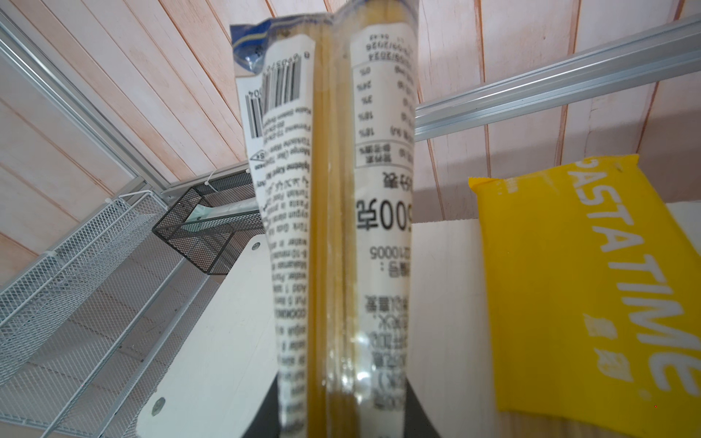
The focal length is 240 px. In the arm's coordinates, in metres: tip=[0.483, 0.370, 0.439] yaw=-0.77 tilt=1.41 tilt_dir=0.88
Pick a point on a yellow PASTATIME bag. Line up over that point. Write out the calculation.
Yellow PASTATIME bag: pixel (588, 284)
Where the gripper would land: (378, 402)
Error right in the picture ≈ 0.109 m
Error up in the picture ≈ 0.024 m
Picture right, in the arm's axes = (cos(yaw), sin(yaw)) = (cos(-0.77), sin(-0.77)) = (0.718, -0.696)
Picture up, in the arm's axes = (-sin(yaw), cos(yaw)) = (0.696, 0.718)
Move = error right * picture right + error up * picture up = 0.109 * (0.718, -0.696) + 0.024 * (0.696, 0.718) = (0.095, -0.059) m
New position = tip + move = (0.483, 0.370) + (0.095, -0.059) = (0.578, 0.311) m
Length of the move = sqrt(0.095^2 + (-0.059)^2) = 0.112 m
Lined up already (within 0.02 m)? 0.112 >= 0.02, so no
